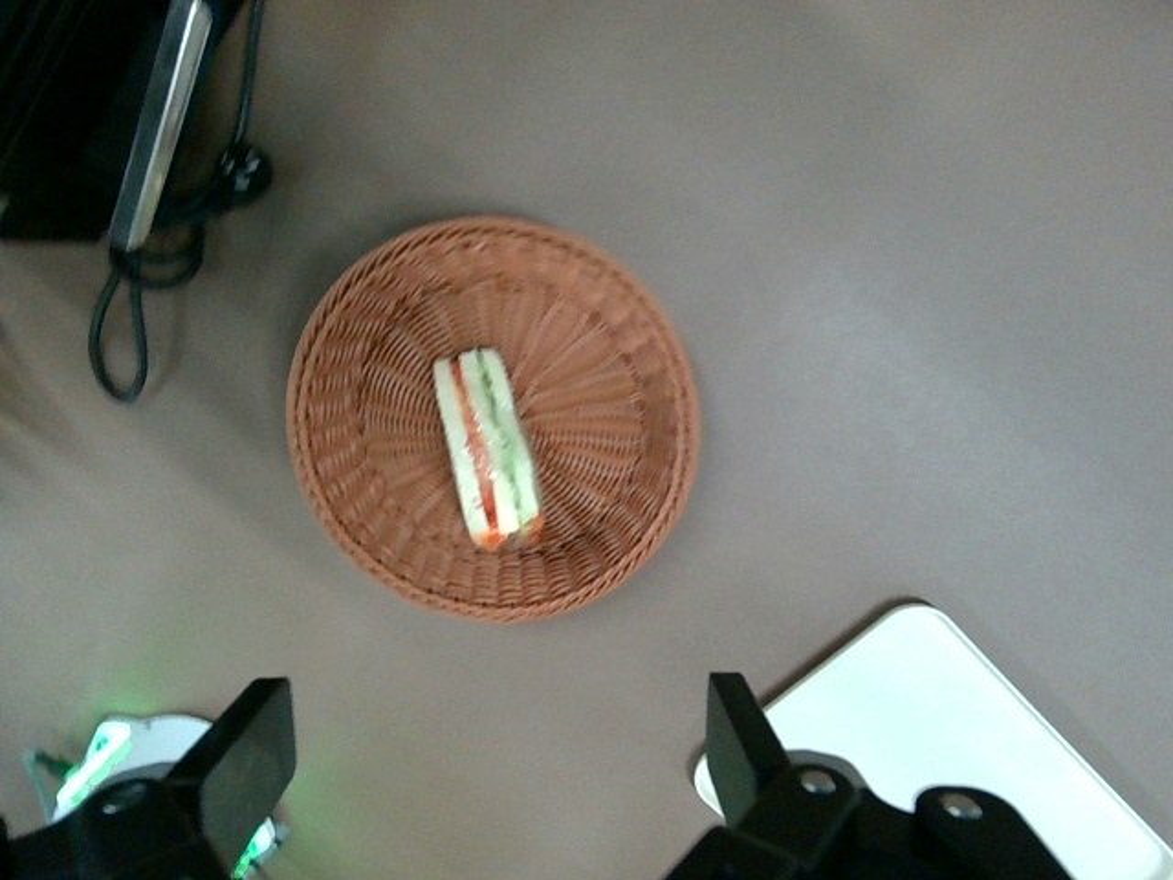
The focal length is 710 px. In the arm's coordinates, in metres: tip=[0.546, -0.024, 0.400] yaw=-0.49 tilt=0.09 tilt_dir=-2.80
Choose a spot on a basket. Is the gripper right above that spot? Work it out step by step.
Basket: pixel (644, 349)
Where the gripper would land: (603, 400)
Error right in the image ≈ 0.030 m
Error up in the image ≈ 0.040 m
Image right, in the arm's axes = (cos(yaw), sin(yaw)) = (cos(-0.49), sin(-0.49)) = (0.882, -0.471)
Image up, in the arm's axes = (-sin(yaw), cos(yaw)) = (0.471, 0.882)
Move = error right × image right + error up × image up = 0.030 × (0.882, -0.471) + 0.040 × (0.471, 0.882) = (0.045, 0.021) m
New position = tip + move = (0.546, -0.024) + (0.045, 0.021) = (0.591, -0.003) m
Length of the move = √(0.045² + 0.021²) = 0.050 m
Lined up (within 0.02 m)? 0.050 ≥ 0.02, so no
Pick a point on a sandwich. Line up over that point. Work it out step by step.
Sandwich: pixel (486, 450)
Where the gripper would land: (603, 400)
Error right in the image ≈ -0.075 m
Error up in the image ≈ -0.022 m
Image right, in the arm's axes = (cos(yaw), sin(yaw)) = (cos(-0.49), sin(-0.49)) = (0.882, -0.471)
Image up, in the arm's axes = (-sin(yaw), cos(yaw)) = (0.471, 0.882)
Move = error right × image right + error up × image up = -0.075 × (0.882, -0.471) + (-0.022) × (0.471, 0.882) = (-0.077, 0.016) m
New position = tip + move = (0.546, -0.024) + (-0.077, 0.016) = (0.469, -0.008) m
Length of the move = √((-0.077)² + 0.016²) = 0.079 m
Lined up to begin with (within 0.02 m)? 0.079 ≥ 0.02, so no
